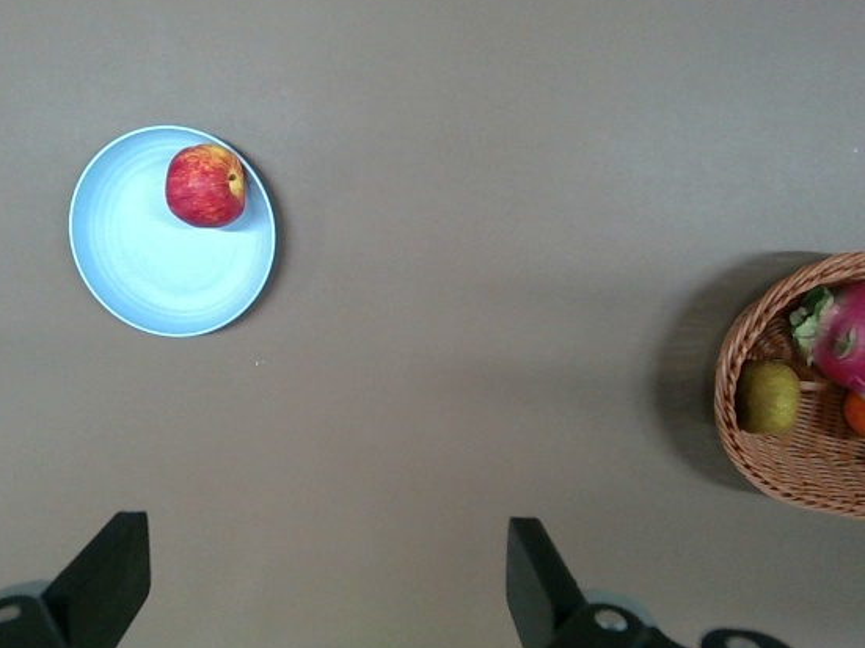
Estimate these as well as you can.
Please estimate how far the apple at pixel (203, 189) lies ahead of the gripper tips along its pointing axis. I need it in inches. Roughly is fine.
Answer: Along the gripper's pointing direction, the apple at pixel (203, 189) lies ahead of the fingertips by 14in.
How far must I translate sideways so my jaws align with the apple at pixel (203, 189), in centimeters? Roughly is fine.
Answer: Lining my fingers up with the apple at pixel (203, 189) takes a sideways move of 13cm to the left.
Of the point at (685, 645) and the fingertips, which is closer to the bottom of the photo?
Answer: The point at (685, 645) is nearer the bottom of the photo than the fingertips.
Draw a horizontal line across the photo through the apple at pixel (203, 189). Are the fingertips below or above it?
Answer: In the photo, the fingertips are below the apple at pixel (203, 189).
